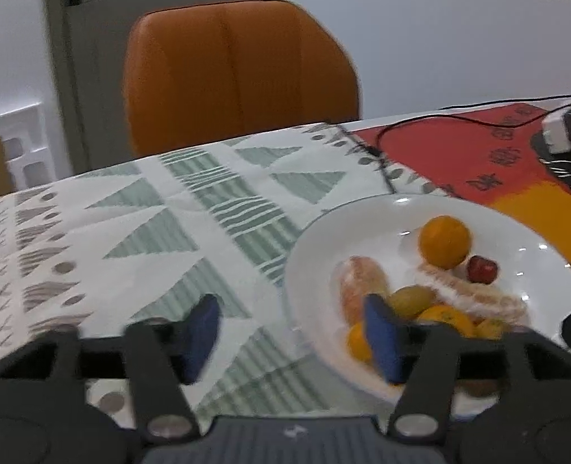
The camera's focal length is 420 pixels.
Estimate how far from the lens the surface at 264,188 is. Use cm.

Approximately 41.6 centimeters.

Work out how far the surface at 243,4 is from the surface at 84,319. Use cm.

approx 71.8 centimeters

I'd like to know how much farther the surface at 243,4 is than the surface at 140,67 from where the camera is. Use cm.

About 14.9 centimeters.

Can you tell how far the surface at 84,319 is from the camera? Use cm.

I'd estimate 26.7 centimeters.

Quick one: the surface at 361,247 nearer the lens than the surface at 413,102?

Yes.

